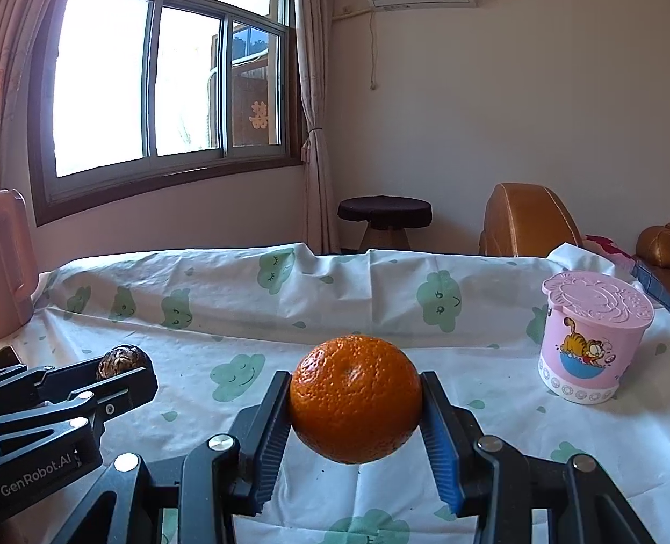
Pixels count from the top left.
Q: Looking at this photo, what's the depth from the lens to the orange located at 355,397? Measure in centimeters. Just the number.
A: 9.3
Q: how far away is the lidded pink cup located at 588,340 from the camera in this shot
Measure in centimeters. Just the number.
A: 18.1
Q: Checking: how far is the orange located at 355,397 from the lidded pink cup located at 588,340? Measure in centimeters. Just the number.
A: 19.6
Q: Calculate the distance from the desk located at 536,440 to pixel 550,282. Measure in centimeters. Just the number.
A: 12.9
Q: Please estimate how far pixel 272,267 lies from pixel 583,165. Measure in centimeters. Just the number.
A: 232.3
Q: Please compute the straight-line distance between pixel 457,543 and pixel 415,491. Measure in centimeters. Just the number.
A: 4.1
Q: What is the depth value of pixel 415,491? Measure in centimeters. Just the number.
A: 15.1
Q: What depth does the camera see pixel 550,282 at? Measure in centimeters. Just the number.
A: 23.1
